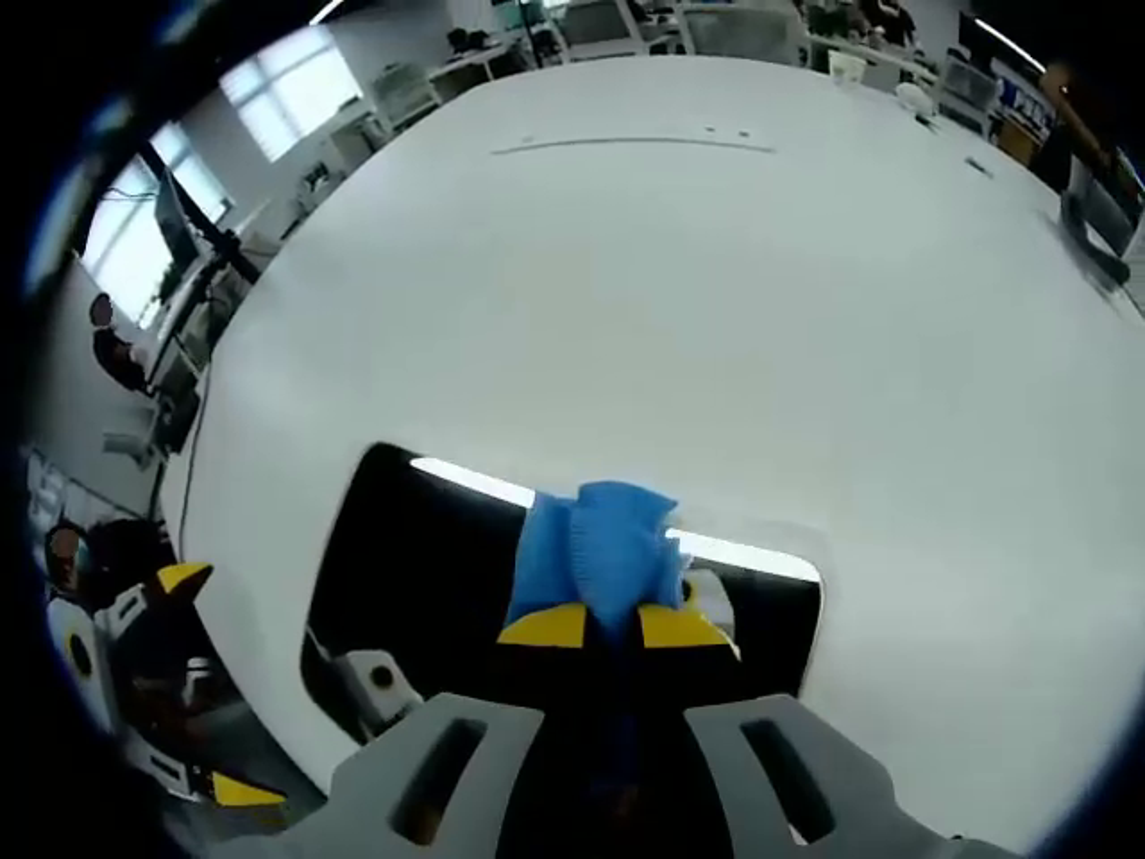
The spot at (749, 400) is 0 mm above the table.
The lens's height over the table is 148 mm.
